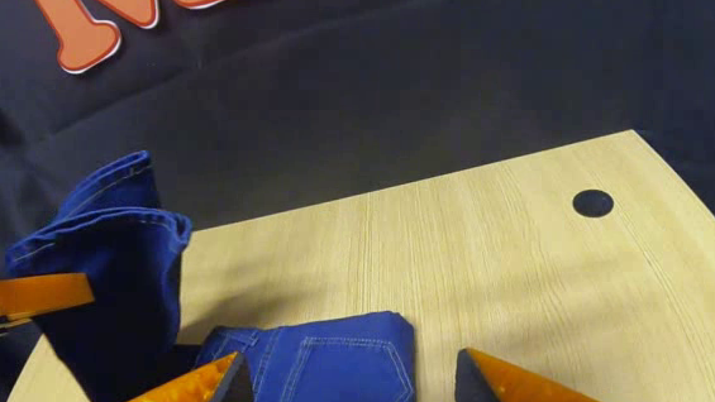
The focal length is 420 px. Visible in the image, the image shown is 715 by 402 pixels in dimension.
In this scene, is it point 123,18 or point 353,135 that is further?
point 353,135

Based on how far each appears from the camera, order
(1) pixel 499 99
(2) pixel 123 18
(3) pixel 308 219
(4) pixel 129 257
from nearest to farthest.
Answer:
(4) pixel 129 257, (2) pixel 123 18, (1) pixel 499 99, (3) pixel 308 219

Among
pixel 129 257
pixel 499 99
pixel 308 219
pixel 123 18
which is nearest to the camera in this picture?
pixel 129 257

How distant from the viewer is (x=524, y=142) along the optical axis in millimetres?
568

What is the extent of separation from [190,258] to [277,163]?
0.901 feet

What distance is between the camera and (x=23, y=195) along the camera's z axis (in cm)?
59.2

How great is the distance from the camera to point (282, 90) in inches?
18.59

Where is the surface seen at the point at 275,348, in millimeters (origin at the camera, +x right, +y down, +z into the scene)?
(-87, 182, 406)

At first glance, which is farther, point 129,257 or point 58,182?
point 58,182

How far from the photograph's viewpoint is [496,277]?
43.3 cm

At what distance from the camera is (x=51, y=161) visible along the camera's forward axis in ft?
1.77

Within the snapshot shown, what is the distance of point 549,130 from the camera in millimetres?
552

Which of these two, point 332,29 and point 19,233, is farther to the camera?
point 19,233

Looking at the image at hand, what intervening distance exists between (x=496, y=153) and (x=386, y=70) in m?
0.24

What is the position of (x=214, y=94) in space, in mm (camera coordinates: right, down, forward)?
(-178, -152, 469)

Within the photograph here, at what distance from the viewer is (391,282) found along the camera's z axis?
482 mm

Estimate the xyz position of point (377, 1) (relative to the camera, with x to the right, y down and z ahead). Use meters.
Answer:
(0.024, -0.241, 0.385)

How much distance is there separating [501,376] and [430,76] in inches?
16.66

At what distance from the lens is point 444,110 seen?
511mm

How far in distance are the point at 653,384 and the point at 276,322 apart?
428mm

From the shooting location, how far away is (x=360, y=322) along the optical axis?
15.97 inches

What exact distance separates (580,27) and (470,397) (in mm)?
497

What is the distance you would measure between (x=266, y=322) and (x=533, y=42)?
1.705 ft
